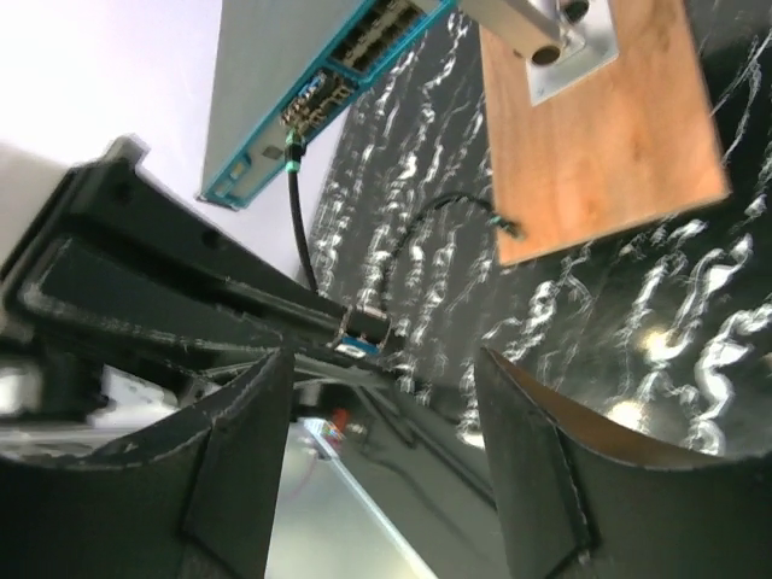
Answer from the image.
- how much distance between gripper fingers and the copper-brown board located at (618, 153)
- Something like 402 mm.
